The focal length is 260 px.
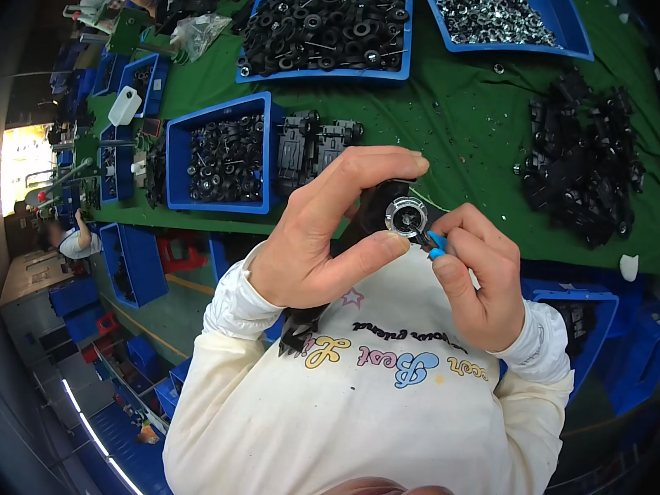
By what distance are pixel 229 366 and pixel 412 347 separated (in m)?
0.210

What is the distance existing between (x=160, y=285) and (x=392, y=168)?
6.684ft

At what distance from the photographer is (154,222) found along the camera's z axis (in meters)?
1.093

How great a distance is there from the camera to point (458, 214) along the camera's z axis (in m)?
0.180

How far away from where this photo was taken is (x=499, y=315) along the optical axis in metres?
0.149

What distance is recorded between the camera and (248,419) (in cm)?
17.6

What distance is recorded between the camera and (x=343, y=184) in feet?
0.436

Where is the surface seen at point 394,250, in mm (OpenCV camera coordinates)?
(38, 2, 146)

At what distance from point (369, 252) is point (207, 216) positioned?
3.000 ft

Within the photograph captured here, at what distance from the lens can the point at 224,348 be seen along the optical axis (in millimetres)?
281

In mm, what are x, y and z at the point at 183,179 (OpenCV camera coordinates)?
(-597, -278, 894)

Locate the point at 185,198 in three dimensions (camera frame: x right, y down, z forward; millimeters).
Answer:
(-554, -186, 859)

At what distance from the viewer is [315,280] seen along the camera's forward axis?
16.3cm

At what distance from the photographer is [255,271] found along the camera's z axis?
201mm

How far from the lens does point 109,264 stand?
169.4 cm
